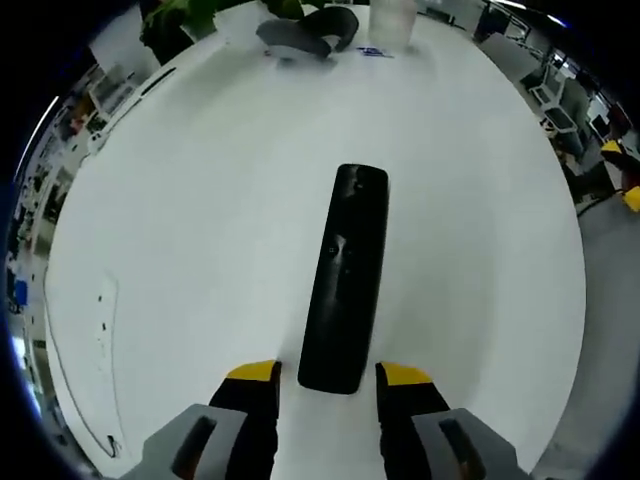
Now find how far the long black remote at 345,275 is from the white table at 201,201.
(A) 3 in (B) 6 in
B
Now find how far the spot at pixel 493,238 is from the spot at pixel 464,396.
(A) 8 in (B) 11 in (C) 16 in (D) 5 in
D
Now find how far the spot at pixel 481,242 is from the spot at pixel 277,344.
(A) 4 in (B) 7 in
B
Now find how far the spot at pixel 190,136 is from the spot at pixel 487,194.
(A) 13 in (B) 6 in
A
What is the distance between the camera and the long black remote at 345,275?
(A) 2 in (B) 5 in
B
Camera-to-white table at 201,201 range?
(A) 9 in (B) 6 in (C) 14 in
B
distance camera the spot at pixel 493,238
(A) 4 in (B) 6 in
B
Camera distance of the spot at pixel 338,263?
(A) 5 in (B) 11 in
A
